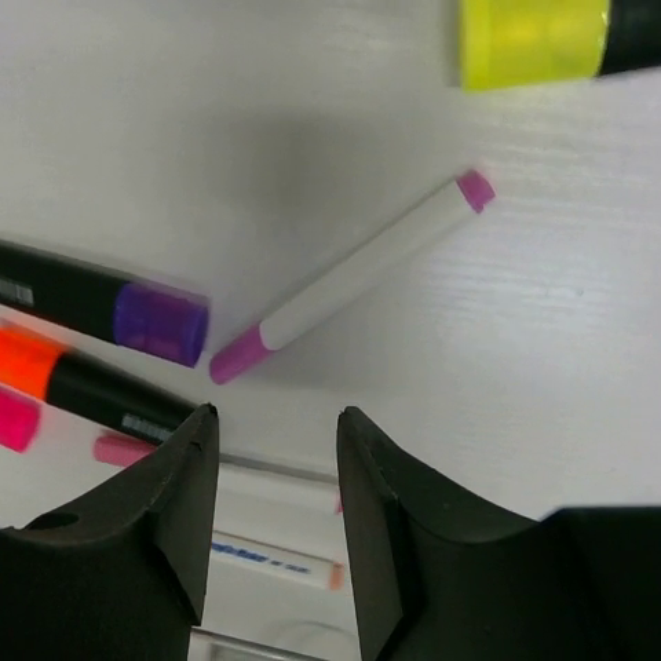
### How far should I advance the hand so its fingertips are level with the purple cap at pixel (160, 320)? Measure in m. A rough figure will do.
0.05 m

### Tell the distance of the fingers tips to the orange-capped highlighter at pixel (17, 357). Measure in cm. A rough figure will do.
14 cm

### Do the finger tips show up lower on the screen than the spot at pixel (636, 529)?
no

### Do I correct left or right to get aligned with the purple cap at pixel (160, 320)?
left

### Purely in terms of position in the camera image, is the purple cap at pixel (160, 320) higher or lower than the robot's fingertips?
higher

